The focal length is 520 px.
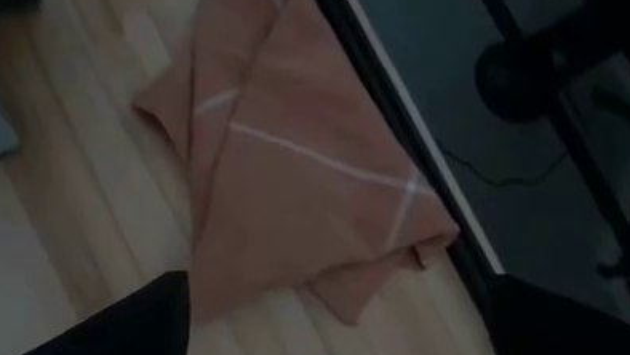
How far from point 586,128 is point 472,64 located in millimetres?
414

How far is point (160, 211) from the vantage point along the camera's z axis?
1.234ft

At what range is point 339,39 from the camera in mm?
442

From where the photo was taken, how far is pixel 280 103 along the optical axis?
0.404 meters

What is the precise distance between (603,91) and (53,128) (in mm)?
1727

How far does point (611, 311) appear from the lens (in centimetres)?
149.8

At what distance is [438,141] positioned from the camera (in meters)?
1.464

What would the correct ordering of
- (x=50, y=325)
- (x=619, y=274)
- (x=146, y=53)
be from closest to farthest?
(x=50, y=325) → (x=146, y=53) → (x=619, y=274)

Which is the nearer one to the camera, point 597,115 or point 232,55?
point 232,55

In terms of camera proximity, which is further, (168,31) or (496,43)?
(496,43)

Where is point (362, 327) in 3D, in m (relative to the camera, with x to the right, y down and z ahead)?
(0.036, 0.116, 0.401)

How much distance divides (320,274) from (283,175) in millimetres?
78

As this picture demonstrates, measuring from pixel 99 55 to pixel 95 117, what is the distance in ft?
0.163

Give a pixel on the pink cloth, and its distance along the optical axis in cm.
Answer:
[293,154], 39.8 cm

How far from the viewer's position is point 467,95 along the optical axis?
1527 mm

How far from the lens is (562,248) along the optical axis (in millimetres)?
1499

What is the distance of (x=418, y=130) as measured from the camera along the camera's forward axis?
43.3 centimetres

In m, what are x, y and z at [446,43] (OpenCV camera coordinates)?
(0.383, -0.387, 1.550)
